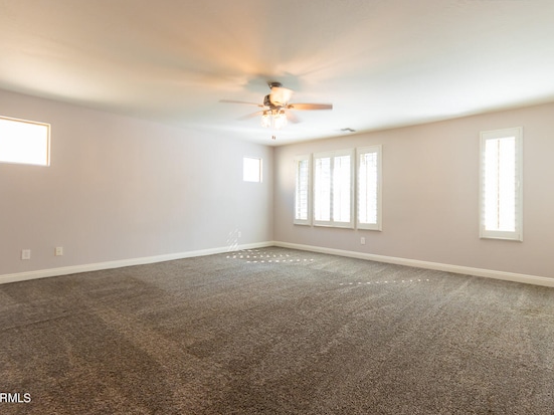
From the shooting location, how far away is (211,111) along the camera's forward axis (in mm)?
4789

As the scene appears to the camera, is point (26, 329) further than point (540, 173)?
No

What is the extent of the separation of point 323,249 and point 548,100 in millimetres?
4485

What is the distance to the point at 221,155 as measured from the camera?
6.63 meters

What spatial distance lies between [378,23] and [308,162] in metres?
4.65

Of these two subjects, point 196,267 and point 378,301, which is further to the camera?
point 196,267

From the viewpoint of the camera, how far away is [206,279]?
174 inches

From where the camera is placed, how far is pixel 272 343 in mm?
2440

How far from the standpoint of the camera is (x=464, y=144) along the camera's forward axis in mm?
4858

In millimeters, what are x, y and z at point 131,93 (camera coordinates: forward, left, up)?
(4116, 1979, 1543)

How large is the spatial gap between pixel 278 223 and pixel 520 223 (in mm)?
4874

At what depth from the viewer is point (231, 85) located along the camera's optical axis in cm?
371

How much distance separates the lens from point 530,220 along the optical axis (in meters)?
4.25

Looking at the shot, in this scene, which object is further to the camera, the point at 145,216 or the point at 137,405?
the point at 145,216

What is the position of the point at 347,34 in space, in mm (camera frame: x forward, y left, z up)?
(2564, -603, 1479)

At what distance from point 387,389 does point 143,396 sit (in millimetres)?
1460

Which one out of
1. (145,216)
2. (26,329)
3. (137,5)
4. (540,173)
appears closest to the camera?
(137,5)

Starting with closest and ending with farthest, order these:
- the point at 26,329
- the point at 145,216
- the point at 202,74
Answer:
1. the point at 26,329
2. the point at 202,74
3. the point at 145,216

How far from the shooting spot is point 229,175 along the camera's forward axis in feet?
22.3

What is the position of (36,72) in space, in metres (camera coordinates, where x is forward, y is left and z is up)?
(3.49, 2.75, 1.54)

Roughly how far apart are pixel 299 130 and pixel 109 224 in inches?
150

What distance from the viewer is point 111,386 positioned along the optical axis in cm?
185

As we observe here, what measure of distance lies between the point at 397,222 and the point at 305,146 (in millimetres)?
2786
